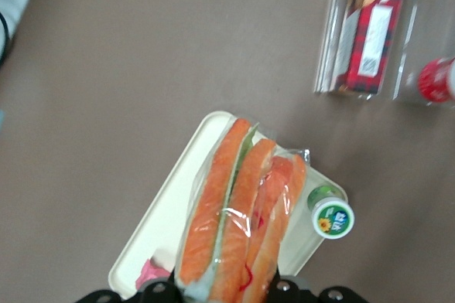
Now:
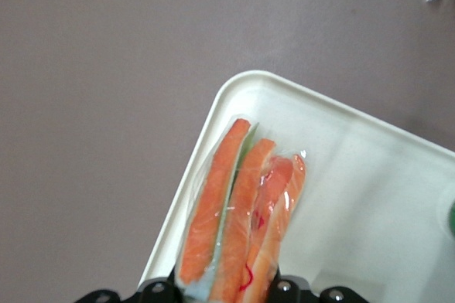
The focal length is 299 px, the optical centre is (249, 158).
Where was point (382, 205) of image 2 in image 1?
hidden
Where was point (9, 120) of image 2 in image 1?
[84, 112]
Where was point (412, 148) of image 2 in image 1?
hidden
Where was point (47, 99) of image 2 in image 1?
[107, 104]
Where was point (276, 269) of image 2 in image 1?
on the gripper
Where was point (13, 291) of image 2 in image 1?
[74, 205]
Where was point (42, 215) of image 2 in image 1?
[96, 167]
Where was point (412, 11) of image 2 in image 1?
[306, 95]
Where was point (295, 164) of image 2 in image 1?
moved
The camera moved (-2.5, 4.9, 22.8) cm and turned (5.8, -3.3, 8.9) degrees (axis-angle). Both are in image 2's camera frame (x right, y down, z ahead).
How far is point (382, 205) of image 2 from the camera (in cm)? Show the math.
Same point in image 1: hidden, so can't triangulate
Estimated depth ≈ 23.9 cm
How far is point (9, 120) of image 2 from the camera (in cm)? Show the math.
Same point in image 1: (84, 112)
Lens distortion: small
Without the rotation = (84, 112) rotated by (-5.8, 3.3, -8.9) degrees = (104, 167)
Shift in x = 104 - 9 = 95 px
Pixels from centre = 104 - 249 = -145 px
Depth = (focal length × move right - pixels from centre × move ahead) / shift = (299 × (-2.5) - (-145) × 22.8) / 95 = (-747.5 - (-3306)) / 95 = 2558.5 / 95 = 26.9 cm
